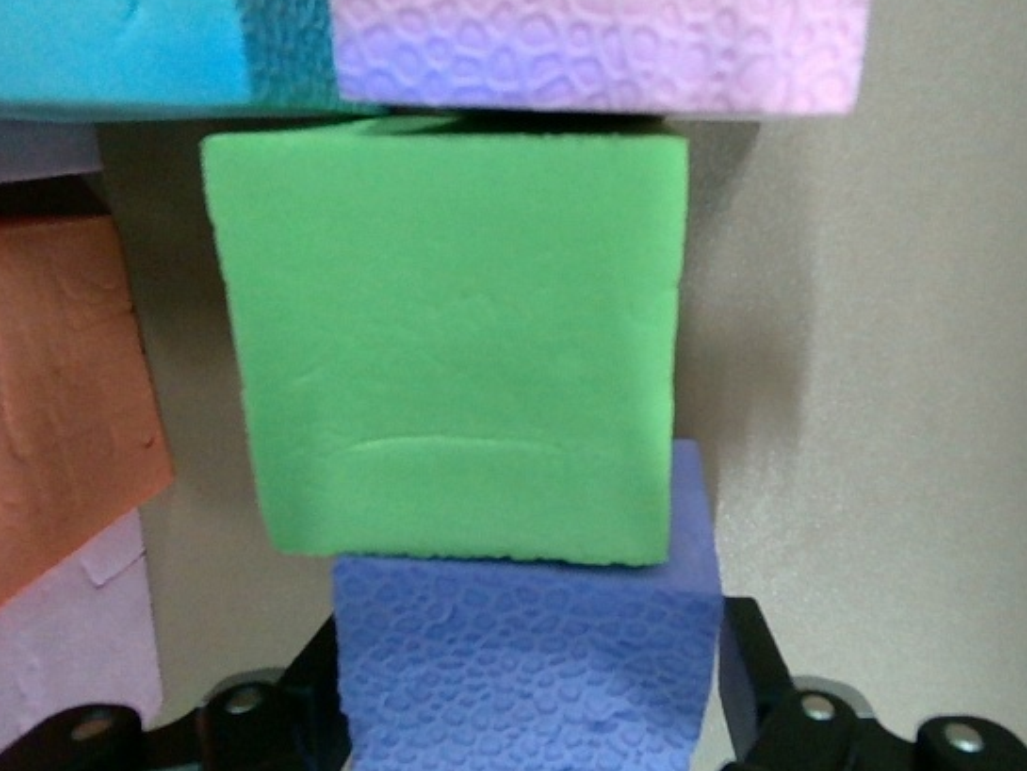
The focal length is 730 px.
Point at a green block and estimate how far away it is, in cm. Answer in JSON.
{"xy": [441, 342], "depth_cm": 9.2}
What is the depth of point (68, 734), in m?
0.099
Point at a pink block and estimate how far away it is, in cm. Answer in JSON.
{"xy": [594, 4], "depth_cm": 7.5}
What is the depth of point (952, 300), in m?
0.149
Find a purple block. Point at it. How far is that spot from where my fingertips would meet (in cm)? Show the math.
Where the fingertips would meet: at (553, 646), depth ≈ 16.4 cm
Purple block: at (528, 672), depth ≈ 11.0 cm
Forward = object depth - fingertip depth = 11.0 - 16.4 = -5.4 cm
Right of the fingertips ≈ 0.0 cm
Down from the fingertips ≈ -1.7 cm
Total distance = √(forward² + right² + down²) = √((-5.4)² + 0.0² + (-1.7)²) = 5.7 cm
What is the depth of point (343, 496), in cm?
10.0
